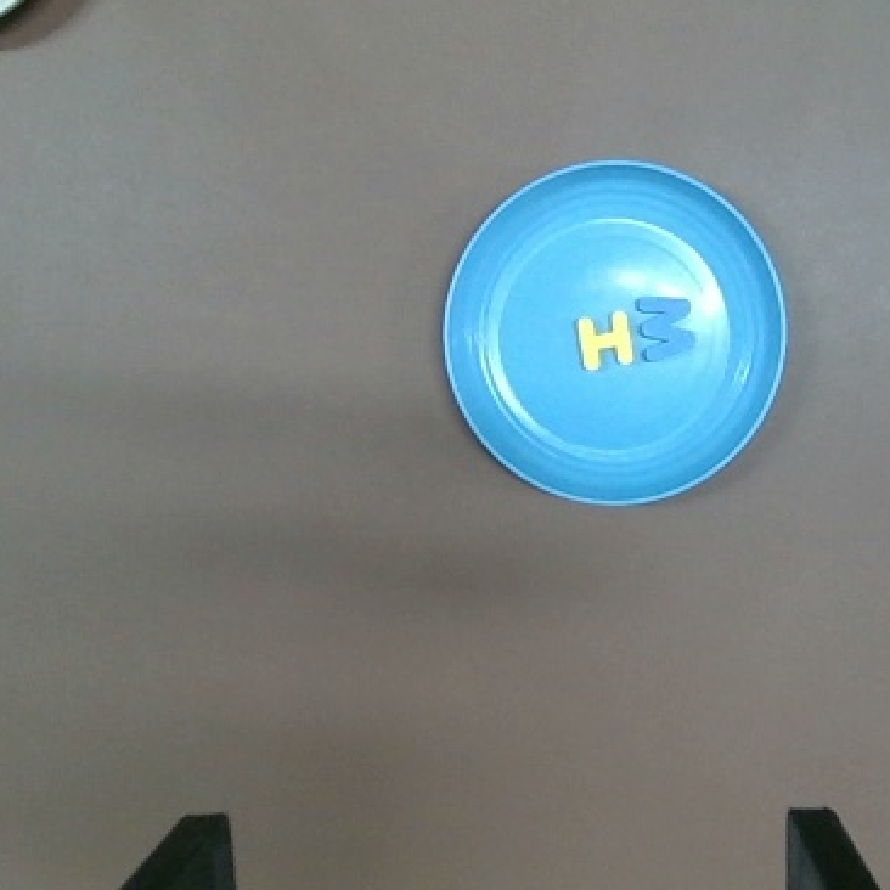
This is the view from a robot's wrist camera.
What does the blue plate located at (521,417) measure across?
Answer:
approx. 200 mm
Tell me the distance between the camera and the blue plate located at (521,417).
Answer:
approx. 572 mm
